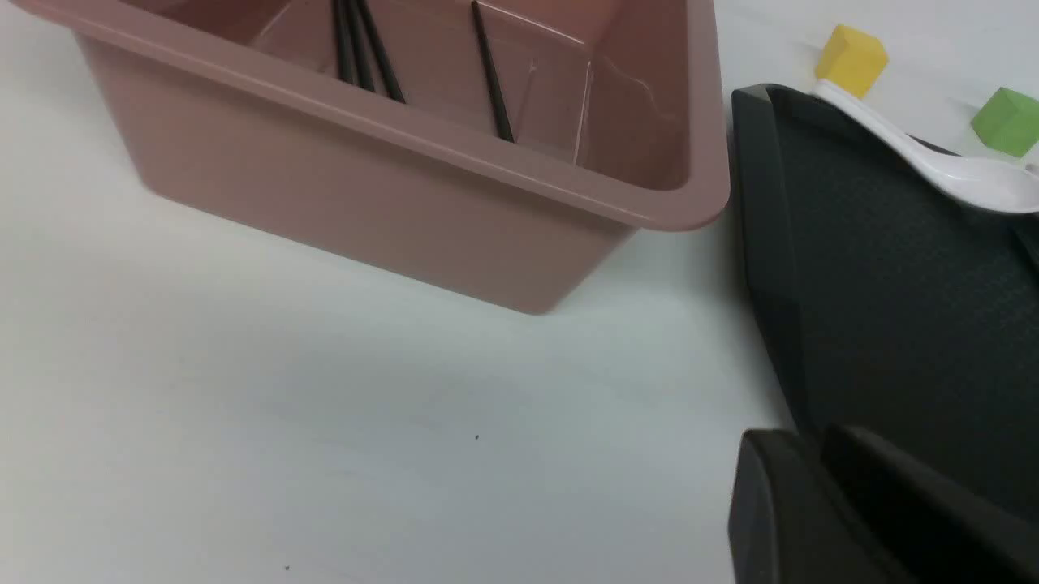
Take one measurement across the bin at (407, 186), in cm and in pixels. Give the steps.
Real size ~ 22.2 cm
Edge pixels: (130, 156), (726, 156)
Size in pixels = 726 - 130 = 596 px
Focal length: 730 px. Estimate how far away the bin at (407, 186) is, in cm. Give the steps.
Distance from the camera = focal length * real size / size in pixels = 730 * 22.2 / 596 = 27.2 cm
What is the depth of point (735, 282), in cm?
37.8
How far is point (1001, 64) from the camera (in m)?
0.649
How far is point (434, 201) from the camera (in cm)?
26.1
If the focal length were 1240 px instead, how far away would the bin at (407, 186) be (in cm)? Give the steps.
Distance from the camera = focal length * real size / size in pixels = 1240 * 22.2 / 596 = 46.2 cm
